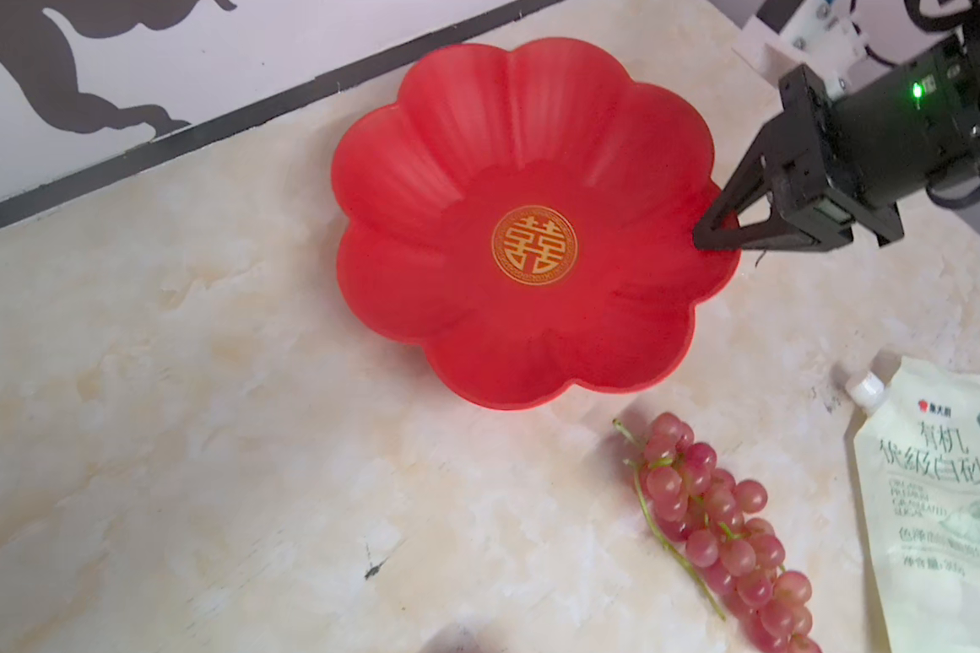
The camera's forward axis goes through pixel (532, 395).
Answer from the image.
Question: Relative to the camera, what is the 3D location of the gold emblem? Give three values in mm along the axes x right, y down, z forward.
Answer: -5, -87, 398

